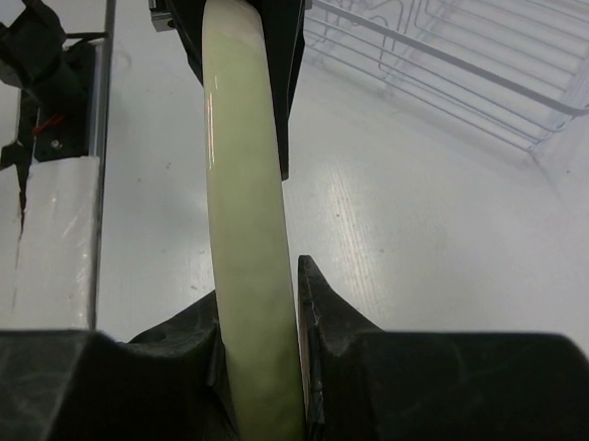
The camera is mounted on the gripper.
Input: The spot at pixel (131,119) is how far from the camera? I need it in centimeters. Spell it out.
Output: Fifty-three centimetres.
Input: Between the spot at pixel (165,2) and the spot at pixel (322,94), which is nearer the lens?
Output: The spot at pixel (165,2).
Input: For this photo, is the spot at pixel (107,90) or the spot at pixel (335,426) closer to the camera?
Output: The spot at pixel (335,426).
